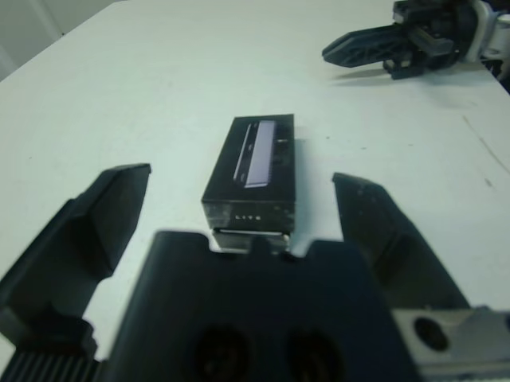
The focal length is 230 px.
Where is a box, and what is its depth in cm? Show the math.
Pixel: (249, 200)
Opposite edges: (208, 183), (294, 181)
Span in pixels = √((294 − 208)² + (183 − 181)²) = 86 px
Physical span ≈ 5.3 cm
Depth = focal length × physical span ÷ span in pixels = 230 × 5.3 ÷ 86 = 14.2 cm
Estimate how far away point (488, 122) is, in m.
0.201
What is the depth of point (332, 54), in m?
0.240
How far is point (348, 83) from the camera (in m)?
0.268
